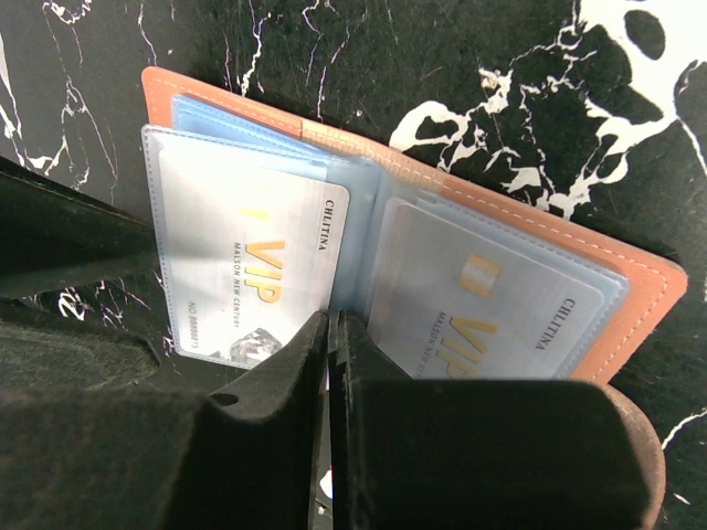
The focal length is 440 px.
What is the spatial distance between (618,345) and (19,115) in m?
0.254

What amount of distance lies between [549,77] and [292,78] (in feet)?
0.221

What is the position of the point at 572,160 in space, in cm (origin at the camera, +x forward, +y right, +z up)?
(9.7, 4.9, 2.4)

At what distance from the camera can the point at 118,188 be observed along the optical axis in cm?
18.7

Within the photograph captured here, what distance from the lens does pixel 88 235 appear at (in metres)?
0.138

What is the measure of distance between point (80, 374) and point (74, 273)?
55 millimetres

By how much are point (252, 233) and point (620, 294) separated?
100 mm

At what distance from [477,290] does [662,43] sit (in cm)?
6.4

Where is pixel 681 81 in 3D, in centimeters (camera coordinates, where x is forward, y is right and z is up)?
(8.2, 6.2, 3.6)

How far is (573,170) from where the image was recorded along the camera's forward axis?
0.321 feet

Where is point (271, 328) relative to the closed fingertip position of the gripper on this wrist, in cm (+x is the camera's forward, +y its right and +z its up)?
(1.0, -2.2, -0.5)

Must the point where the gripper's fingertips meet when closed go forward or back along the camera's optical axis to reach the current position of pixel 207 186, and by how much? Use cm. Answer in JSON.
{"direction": "back", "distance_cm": 2.3}

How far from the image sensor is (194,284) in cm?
15.0

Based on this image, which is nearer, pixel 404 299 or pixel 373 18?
pixel 373 18

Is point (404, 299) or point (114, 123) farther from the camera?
point (114, 123)

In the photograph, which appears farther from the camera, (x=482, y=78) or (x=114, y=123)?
(x=114, y=123)

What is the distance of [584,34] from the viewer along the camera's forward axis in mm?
85

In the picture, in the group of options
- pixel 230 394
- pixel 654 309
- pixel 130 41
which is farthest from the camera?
pixel 130 41

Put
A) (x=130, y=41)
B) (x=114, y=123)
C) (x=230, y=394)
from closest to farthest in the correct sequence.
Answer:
1. (x=230, y=394)
2. (x=130, y=41)
3. (x=114, y=123)

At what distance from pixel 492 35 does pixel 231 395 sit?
0.296 ft

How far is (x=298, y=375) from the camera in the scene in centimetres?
8.7

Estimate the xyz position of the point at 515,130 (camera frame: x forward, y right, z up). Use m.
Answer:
(0.100, 0.037, 0.032)

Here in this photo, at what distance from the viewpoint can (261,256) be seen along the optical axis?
5.46 inches

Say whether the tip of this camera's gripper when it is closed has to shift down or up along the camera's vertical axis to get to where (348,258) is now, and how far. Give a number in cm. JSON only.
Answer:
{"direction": "up", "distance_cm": 2.0}

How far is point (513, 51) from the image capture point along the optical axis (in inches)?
3.65

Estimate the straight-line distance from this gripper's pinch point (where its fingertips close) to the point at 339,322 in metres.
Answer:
0.015

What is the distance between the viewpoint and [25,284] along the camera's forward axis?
139mm
